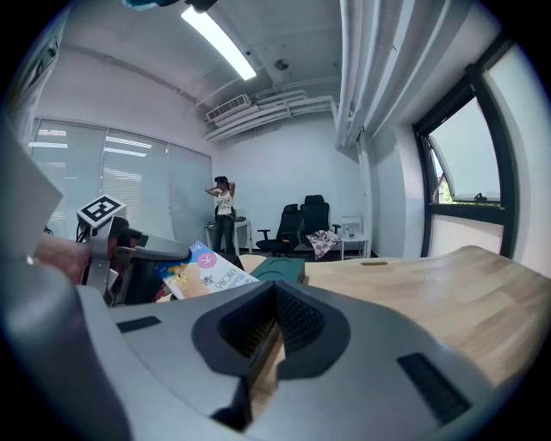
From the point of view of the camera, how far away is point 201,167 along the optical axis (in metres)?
2.637

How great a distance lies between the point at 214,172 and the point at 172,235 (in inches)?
69.62

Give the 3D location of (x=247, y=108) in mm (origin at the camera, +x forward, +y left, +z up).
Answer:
(2000, 534, 2049)

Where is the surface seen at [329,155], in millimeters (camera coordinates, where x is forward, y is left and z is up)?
(2205, -1000, 1169)

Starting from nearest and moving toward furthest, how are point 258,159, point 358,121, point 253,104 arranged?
point 358,121
point 253,104
point 258,159

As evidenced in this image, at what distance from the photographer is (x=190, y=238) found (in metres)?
2.360

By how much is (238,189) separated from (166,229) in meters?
1.691

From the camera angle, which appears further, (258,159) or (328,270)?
(258,159)

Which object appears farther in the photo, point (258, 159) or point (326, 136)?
point (258, 159)

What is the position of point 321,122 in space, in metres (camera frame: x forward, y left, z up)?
(2.169, -0.905, 1.887)

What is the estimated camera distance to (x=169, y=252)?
14.7cm

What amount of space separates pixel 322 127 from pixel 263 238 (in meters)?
2.584

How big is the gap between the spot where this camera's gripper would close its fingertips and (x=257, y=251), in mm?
2921

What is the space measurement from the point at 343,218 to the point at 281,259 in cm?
205.8

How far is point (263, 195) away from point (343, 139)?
5.934 ft

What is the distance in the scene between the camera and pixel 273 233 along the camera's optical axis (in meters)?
2.710

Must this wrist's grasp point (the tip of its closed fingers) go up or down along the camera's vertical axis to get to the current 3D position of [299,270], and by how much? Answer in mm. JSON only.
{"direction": "down", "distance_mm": 108}

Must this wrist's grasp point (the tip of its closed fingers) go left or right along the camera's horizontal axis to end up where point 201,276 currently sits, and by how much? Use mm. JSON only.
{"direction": "left", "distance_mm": 95}

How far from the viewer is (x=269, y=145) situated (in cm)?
257.1

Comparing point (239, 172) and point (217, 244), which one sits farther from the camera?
point (239, 172)

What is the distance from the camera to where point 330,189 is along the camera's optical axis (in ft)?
7.423

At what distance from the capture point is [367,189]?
1.649 metres

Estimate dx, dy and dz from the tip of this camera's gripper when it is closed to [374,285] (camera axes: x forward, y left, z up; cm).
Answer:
(22.2, -31.9, -16.3)

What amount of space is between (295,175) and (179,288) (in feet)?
8.348

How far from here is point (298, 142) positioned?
2.370 meters

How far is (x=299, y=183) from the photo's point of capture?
243.9 centimetres

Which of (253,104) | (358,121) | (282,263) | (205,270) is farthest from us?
(253,104)
